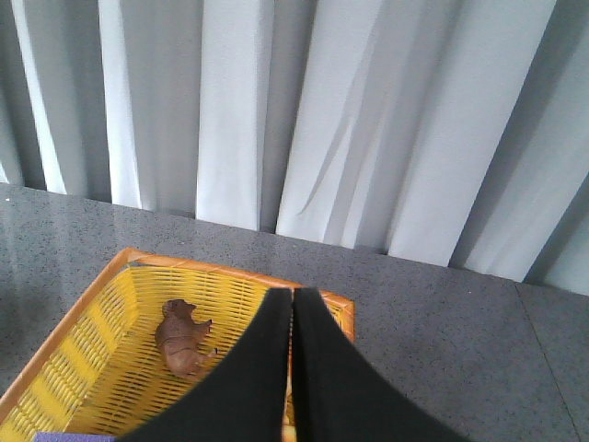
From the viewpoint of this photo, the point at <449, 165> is 616 millimeters away.
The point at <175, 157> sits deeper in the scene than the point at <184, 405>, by 630 millimeters.
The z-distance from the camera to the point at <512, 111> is 598 millimeters.
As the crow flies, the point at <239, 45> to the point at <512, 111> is 362 millimeters.
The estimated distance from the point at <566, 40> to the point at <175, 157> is 538 millimeters.
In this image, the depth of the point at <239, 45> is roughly 558 millimeters.
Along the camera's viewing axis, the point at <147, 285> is 540 millimeters out.
